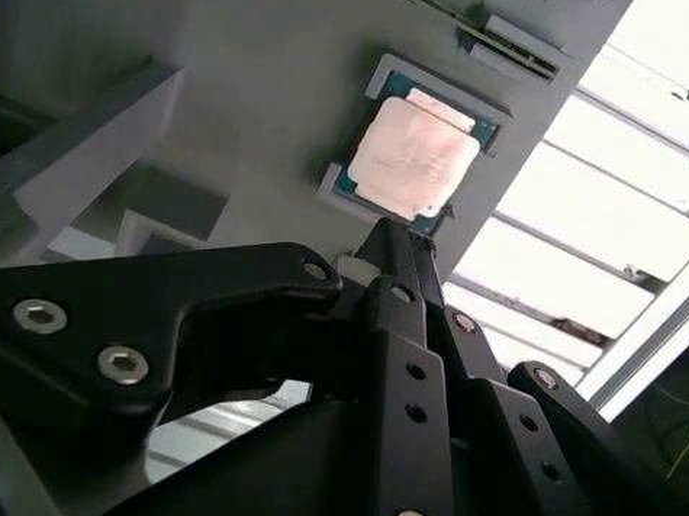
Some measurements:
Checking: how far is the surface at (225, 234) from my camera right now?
267mm
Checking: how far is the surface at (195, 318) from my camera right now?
89mm
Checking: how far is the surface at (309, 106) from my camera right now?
236mm
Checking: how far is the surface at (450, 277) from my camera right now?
281mm
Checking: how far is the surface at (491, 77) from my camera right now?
226mm
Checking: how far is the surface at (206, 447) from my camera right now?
350mm
